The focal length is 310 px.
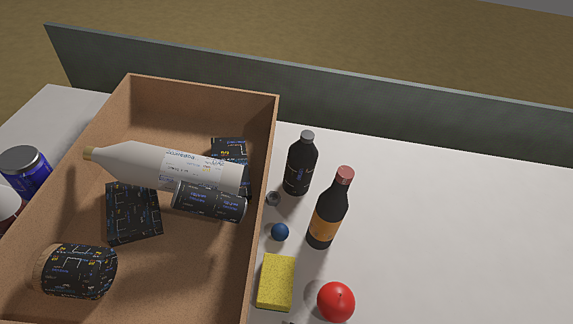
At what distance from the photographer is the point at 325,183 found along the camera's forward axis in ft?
2.630

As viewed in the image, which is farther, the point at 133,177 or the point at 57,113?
the point at 57,113

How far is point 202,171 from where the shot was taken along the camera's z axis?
61.0cm

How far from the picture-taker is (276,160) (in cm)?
83.4

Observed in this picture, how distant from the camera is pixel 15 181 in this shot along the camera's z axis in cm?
61.0

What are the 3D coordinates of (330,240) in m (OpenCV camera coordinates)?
(0.093, 0.166, 0.653)

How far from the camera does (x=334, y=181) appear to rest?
538mm

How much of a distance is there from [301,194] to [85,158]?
0.467 metres

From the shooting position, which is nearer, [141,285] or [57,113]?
[141,285]

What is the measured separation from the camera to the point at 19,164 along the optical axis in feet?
1.976

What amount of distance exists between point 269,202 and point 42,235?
0.437 meters

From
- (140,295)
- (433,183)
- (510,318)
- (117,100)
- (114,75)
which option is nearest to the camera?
(140,295)

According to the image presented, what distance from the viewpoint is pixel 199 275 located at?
1.985 feet

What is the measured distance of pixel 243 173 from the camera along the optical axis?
740 mm

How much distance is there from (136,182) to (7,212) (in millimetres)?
198

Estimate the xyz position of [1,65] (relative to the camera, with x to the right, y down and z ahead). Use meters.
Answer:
(-1.957, -0.665, 2.129)

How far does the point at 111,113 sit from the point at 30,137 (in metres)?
0.236

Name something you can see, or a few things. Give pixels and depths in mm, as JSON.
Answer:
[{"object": "bottle", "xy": [300, 165], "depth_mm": 676}, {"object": "jar", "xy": [75, 271], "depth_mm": 502}, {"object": "nut", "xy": [272, 202], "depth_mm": 723}]
